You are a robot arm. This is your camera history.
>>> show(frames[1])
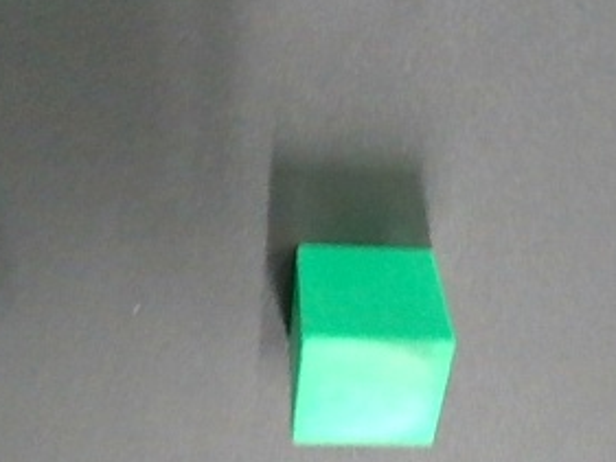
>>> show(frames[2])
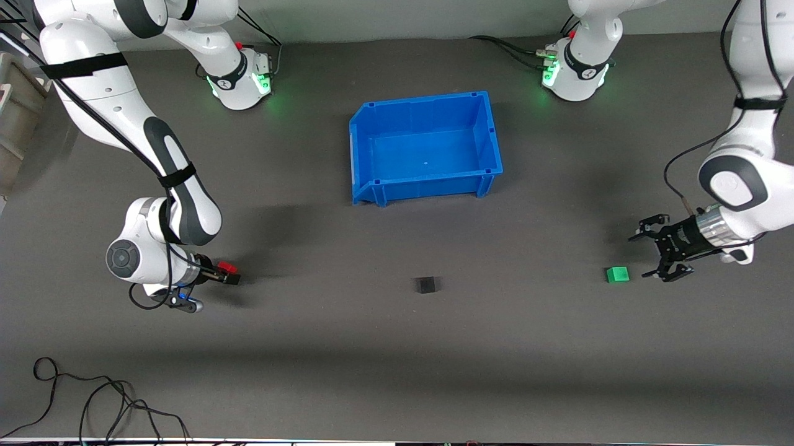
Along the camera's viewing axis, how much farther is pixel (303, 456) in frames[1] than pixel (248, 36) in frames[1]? around 8.1 cm
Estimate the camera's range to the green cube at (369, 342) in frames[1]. around 19.0 cm
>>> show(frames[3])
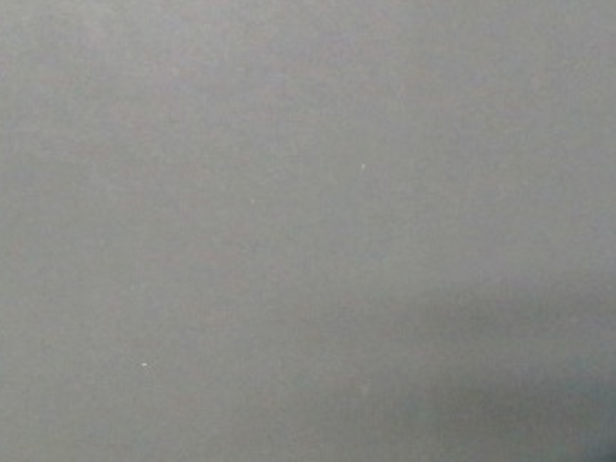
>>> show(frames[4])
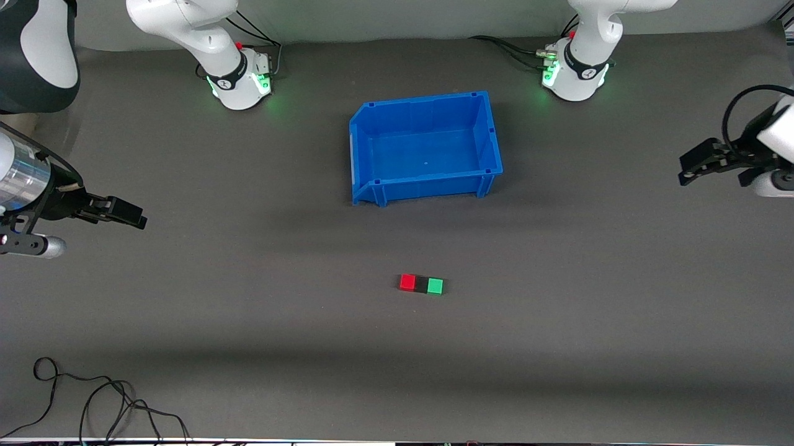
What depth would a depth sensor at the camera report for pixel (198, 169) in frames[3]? around 59.1 cm
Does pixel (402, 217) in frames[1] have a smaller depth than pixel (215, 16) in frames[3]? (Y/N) Y
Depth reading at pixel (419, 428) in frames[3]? around 61.9 cm
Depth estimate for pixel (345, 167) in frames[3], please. around 58.8 cm
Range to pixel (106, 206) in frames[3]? around 59.8 cm
